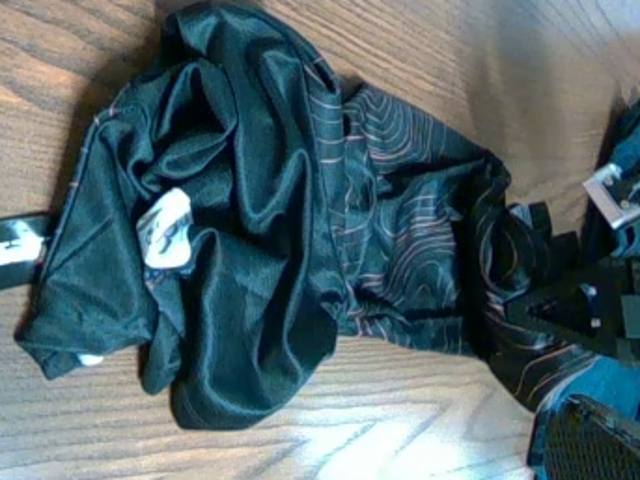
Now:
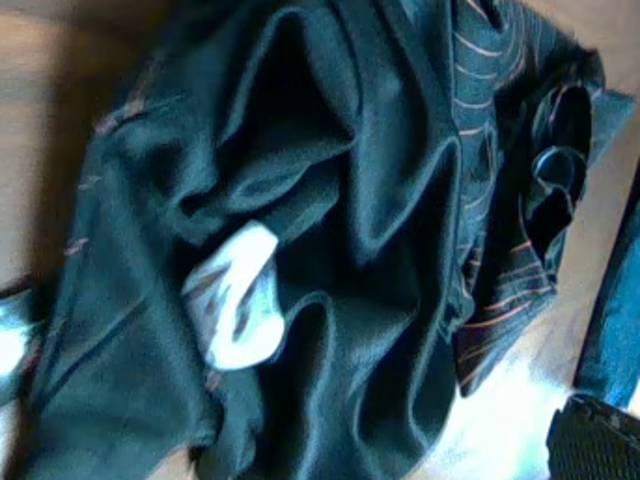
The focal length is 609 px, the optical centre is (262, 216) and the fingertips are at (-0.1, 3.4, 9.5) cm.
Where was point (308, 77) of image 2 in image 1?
[207, 104]
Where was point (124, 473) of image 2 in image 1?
[89, 337]
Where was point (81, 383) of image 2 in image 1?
[70, 267]
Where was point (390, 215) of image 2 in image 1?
[267, 198]
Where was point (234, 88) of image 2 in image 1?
[165, 105]
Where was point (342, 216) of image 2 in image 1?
[236, 194]
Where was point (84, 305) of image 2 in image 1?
[77, 217]
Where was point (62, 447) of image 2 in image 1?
[53, 308]
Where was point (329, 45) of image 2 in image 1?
[217, 87]
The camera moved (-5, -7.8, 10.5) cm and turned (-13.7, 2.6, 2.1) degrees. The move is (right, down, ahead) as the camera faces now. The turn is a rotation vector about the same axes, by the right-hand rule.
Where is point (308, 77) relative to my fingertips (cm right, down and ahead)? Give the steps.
Same point in image 1: (207, 104)
Lens distortion: small
With the camera's turn undone = (207, 104) rotated by (13.7, -2.6, -2.1) degrees = (166, -55)
Parallax in x = 166 - 308 = -142 px
Pixels from centre = 166 - 262 = -96 px
Depth = (focal length * move right - pixels from centre * move ahead) / parallax = (609 * (-5) - (-96) * 10.5) / (-142) = (-3045 - (-1008)) / (-142) = -2037 / (-142) = 14.3 cm
Right of the camera = (x - centre x) * depth / focal length = (308 - 262) * 14.3 / 609 = 1.1 cm
Down from the camera = (y - centre y) * depth / focal length = (77 - 216) * 14.3 / 609 = -3.3 cm
Offset = (right, down, depth) - fingertips = (1.1, -3.3, 14.3) - (-0.1, 3.4, 9.5) = (1.2, -6.7, 4.8) cm
Between the fingers? no
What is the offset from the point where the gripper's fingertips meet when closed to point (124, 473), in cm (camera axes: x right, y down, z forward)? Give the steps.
Same point in image 1: (89, 337)
Lens distortion: small
With the camera's turn undone = (89, 337) rotated by (13.7, -2.6, -2.1) degrees = (64, 197)
Parallax in y = 197 - 473 = -276 px
Pixels from centre = 197 - 216 = -19 px
Depth = (focal length * move down - pixels from centre * move ahead) / parallax = (609 * (-7.8) - (-19) * 10.5) / (-276) = (-4750.2 - (-199.5)) / (-276) = -4550.7 / (-276) = 16.5 cm
Right of the camera = (x - centre x) * depth / focal length = (124 - 262) * 16.5 / 609 = -3.7 cm
Down from the camera = (y - centre y) * depth / focal length = (473 - 216) * 16.5 / 609 = 7.0 cm
Offset = (right, down, depth) - fingertips = (-3.7, 7.0, 16.5) - (-0.1, 3.4, 9.5) = (-3.6, 3.6, 7.0) cm
Between the fingers? no
